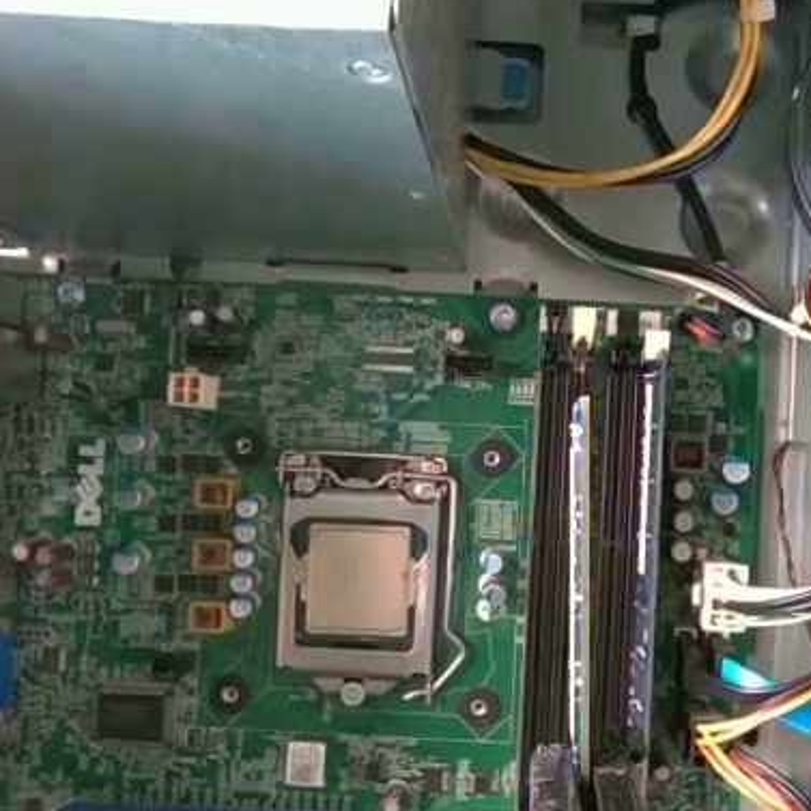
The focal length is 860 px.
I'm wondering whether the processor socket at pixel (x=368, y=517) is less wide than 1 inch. Nope.
